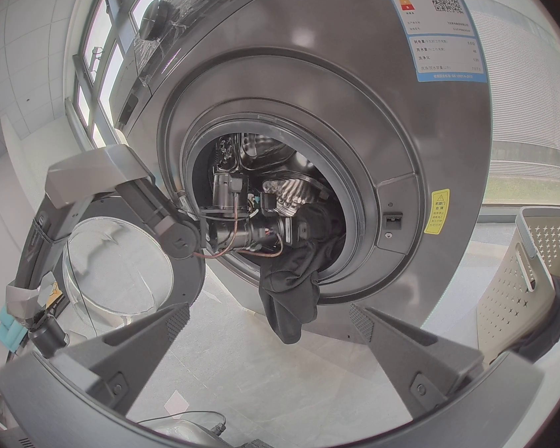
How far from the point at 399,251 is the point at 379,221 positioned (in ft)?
0.176

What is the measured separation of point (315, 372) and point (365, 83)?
2.079ft

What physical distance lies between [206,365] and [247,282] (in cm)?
41.1

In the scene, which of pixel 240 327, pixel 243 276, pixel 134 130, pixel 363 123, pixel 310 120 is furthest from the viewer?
pixel 240 327

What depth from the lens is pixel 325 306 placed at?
35.5 cm

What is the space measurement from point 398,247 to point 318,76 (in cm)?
20.8

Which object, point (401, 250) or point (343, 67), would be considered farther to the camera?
point (401, 250)

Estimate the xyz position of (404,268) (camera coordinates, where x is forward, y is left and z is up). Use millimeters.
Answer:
(204, -170, -60)

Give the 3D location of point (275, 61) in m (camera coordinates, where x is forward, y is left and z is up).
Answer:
(0.118, 0.001, 0.147)

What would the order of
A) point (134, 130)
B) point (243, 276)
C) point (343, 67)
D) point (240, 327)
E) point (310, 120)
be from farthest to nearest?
point (240, 327) > point (243, 276) > point (134, 130) > point (310, 120) > point (343, 67)

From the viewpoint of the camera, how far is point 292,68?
119 mm

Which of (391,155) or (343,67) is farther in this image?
(391,155)

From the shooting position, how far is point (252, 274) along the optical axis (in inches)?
16.48

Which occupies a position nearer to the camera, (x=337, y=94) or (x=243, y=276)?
(x=337, y=94)

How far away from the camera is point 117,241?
280 millimetres

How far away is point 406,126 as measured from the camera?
0.112 meters

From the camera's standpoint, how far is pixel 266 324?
0.599 metres

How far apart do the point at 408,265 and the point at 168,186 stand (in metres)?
0.460

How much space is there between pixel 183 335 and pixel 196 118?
33.06 inches

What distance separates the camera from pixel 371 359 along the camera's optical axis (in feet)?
1.290

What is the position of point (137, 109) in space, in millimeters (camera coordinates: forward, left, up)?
(209, 254, 208)

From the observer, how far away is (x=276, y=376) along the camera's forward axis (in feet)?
1.413

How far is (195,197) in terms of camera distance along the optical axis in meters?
0.312
